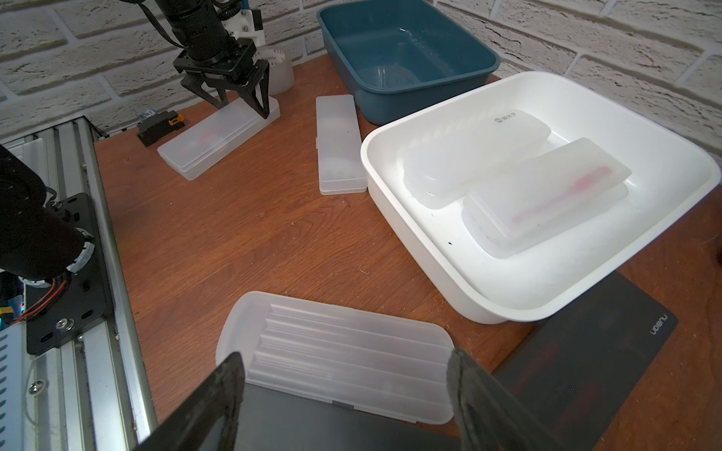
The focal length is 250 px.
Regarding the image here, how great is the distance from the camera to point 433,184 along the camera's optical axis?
31.6cm

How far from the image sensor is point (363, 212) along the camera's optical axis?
0.341 m

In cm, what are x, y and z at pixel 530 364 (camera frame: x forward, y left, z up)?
(21.9, -15.9, -11.6)

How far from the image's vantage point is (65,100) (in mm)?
441

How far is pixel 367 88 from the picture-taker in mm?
379

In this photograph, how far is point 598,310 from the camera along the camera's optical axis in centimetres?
24.2

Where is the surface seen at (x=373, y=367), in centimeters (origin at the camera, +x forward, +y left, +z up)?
(22.4, -2.2, -12.1)

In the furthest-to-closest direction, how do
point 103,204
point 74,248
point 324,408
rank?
point 103,204
point 74,248
point 324,408

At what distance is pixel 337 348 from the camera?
23.3 cm

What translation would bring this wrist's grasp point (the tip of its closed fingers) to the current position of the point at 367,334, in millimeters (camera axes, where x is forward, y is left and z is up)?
(144, -18, -49)

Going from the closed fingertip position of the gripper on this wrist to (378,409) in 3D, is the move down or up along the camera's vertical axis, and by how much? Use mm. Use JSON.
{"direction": "down", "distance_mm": 94}

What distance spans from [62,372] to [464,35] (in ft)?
2.370

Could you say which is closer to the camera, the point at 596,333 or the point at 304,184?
the point at 596,333

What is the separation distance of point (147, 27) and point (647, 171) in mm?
781

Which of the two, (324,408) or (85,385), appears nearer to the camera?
(324,408)

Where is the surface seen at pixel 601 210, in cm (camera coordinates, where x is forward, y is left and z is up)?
(31.4, -31.5, 1.3)

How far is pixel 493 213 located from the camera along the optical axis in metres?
0.275

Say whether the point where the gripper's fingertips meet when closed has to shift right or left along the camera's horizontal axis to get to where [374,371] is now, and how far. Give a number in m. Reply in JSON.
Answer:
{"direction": "right", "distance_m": 0.023}

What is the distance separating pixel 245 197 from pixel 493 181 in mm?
322

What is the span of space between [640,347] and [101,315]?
0.517 metres

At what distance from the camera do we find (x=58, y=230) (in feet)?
0.875

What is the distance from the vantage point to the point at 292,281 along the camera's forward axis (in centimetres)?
28.7

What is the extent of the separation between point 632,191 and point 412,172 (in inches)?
11.33

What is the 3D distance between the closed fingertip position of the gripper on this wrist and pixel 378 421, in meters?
0.138

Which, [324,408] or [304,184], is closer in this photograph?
[324,408]

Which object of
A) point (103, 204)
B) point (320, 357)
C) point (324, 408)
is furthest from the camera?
point (103, 204)

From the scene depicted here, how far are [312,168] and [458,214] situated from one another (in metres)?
0.217
